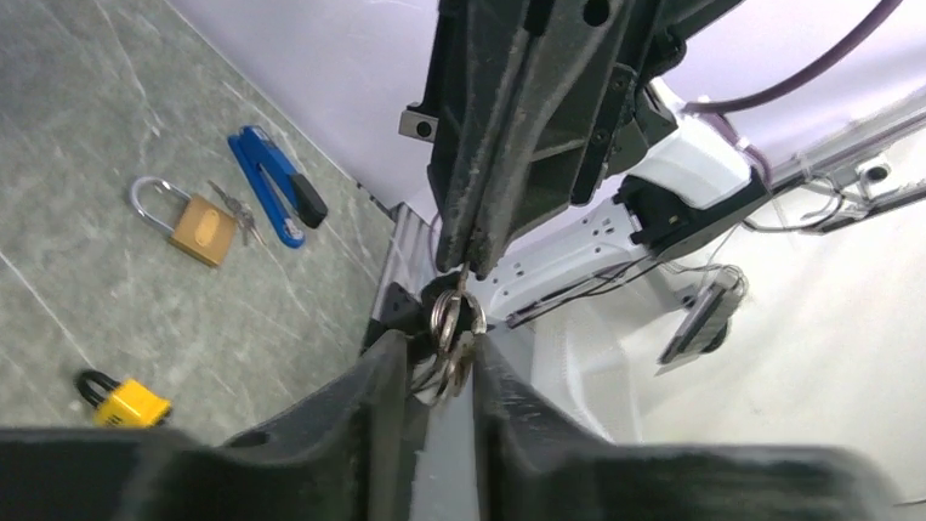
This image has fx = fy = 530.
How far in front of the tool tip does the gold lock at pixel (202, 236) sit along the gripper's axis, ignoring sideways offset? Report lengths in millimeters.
272 mm
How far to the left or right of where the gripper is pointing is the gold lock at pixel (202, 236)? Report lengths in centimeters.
left 24.9 cm
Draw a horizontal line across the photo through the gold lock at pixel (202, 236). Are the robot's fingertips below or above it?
below
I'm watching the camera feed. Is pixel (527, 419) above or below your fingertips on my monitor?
below
